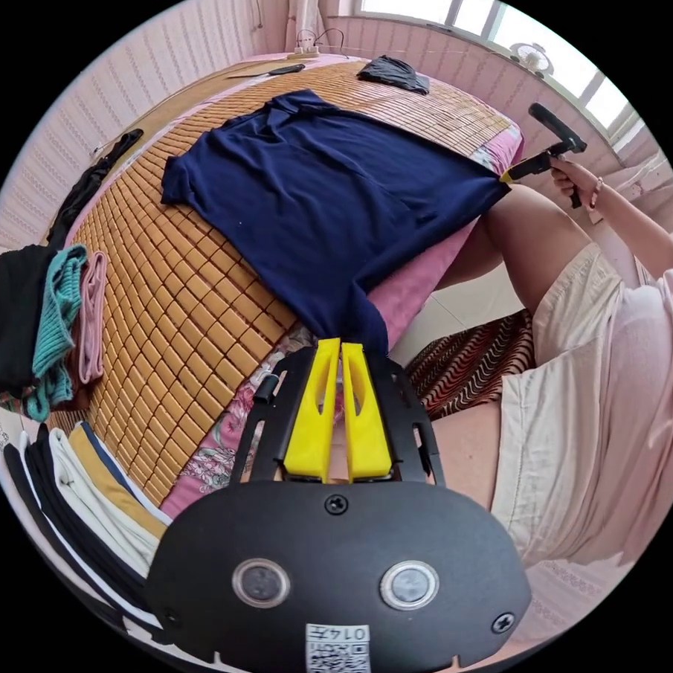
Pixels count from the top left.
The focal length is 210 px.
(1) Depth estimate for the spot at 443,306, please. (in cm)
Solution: It's about 88.4cm away.
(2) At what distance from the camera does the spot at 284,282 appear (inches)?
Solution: Maybe 10.6in.
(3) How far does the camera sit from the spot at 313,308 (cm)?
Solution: 26.4cm.
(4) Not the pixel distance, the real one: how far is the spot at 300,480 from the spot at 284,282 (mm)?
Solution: About 248mm apart.
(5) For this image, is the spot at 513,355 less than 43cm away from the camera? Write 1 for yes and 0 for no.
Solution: 1
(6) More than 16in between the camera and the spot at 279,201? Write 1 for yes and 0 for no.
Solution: 0
